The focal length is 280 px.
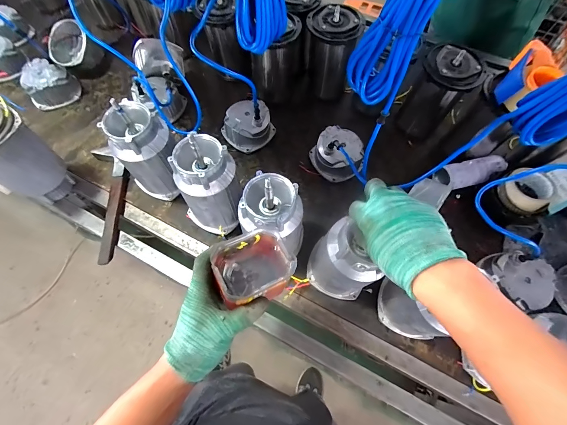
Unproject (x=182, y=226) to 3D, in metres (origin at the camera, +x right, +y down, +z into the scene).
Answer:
(-0.246, 0.033, 0.682)

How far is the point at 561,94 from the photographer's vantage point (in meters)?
0.349

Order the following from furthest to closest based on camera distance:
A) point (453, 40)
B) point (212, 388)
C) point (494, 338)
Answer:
point (453, 40) → point (212, 388) → point (494, 338)

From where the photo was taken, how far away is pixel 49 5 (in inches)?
39.39

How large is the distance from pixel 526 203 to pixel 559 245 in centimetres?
12.9

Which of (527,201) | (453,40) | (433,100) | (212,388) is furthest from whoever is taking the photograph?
(453,40)

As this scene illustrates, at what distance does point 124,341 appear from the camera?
1398 millimetres

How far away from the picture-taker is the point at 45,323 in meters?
1.362

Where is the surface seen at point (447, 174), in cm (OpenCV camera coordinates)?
(40.6, -9.5, 69.3)

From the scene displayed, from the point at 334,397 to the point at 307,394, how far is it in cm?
94.8

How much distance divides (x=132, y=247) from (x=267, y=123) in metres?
0.454

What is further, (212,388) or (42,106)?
(42,106)

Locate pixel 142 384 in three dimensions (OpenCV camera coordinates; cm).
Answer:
(-15.4, 18.9, 30.7)

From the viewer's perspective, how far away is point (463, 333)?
0.256m

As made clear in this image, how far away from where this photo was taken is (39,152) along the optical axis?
56.7cm

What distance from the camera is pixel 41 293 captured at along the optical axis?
4.771ft

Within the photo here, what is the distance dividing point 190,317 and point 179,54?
0.775 metres

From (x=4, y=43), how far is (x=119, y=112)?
0.714 metres

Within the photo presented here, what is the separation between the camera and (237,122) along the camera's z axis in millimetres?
728

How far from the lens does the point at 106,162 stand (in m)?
0.759

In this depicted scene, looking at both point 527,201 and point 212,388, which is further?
point 527,201

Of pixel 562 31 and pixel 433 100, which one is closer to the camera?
pixel 433 100

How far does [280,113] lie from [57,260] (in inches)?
57.83
